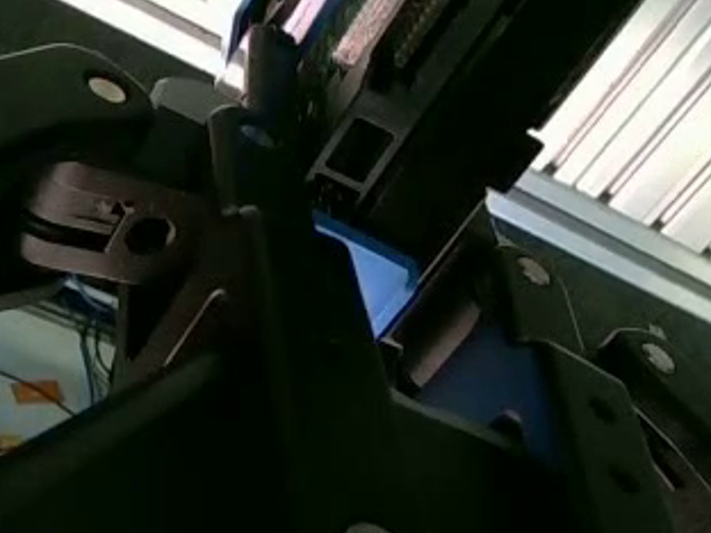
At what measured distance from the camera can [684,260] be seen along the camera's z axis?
567 millimetres

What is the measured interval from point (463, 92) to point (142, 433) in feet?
0.22

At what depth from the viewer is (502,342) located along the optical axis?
11.6cm

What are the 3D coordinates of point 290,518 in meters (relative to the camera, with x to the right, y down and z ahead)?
(-0.005, 0.019, 0.071)

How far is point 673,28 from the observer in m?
0.48

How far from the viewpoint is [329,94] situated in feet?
0.42

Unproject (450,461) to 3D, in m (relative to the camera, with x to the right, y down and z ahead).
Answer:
(0.009, 0.019, 0.092)

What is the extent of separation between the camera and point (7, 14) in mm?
1260

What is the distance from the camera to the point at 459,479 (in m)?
0.09

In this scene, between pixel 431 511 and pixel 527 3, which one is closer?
pixel 431 511

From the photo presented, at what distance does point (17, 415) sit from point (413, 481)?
1.61 meters

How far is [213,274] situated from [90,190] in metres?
0.02

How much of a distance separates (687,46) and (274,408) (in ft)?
1.52

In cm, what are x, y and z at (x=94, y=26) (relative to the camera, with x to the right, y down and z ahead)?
(-38.2, -35.2, 127.3)

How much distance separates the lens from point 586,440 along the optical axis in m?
0.10

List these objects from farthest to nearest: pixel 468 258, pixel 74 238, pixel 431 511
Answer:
pixel 468 258 > pixel 74 238 > pixel 431 511

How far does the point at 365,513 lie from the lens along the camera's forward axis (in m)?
0.07

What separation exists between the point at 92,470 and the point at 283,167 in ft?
0.17

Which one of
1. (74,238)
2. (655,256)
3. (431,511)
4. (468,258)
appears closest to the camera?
(431,511)

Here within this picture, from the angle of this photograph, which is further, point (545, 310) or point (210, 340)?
point (545, 310)

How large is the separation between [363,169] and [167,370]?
0.167 ft

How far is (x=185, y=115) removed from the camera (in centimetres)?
11.9

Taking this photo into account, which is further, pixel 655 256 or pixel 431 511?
pixel 655 256
